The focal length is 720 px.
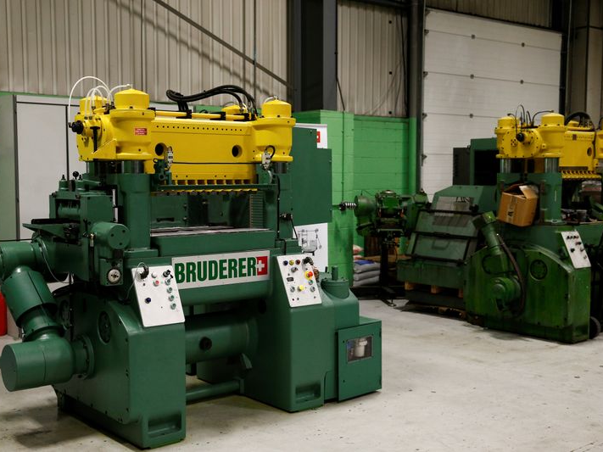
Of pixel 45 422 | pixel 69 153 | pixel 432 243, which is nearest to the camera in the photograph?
pixel 45 422

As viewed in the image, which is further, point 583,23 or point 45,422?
point 583,23

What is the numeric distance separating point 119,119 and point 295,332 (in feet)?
5.46

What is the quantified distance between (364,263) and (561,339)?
3.02 m

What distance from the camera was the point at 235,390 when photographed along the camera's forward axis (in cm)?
492

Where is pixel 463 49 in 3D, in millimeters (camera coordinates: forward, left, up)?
(10434, -2333, 2540)

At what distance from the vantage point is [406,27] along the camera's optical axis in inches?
397

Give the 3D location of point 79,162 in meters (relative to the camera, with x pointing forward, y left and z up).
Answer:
(6.66, 2.05, 0.59)

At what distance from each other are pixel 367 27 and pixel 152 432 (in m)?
7.05

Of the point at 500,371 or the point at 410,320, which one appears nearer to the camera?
the point at 500,371

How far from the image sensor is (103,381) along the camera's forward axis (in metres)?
4.12

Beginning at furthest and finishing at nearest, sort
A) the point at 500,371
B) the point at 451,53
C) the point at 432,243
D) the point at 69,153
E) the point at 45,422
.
1. the point at 451,53
2. the point at 432,243
3. the point at 69,153
4. the point at 500,371
5. the point at 45,422

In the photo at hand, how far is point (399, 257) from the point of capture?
898 centimetres

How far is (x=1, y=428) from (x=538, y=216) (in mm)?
4731

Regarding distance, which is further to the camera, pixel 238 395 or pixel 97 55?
pixel 97 55

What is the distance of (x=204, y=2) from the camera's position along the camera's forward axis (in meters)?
8.27

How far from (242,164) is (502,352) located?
2892 mm

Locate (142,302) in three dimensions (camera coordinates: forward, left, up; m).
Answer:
(3.96, 0.87, -0.42)

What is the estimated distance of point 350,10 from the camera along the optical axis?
31.1 ft

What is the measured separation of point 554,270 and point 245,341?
9.95 ft

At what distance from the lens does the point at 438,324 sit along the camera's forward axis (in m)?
7.23

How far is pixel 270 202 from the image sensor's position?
4800 millimetres

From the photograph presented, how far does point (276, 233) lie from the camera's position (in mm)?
4793
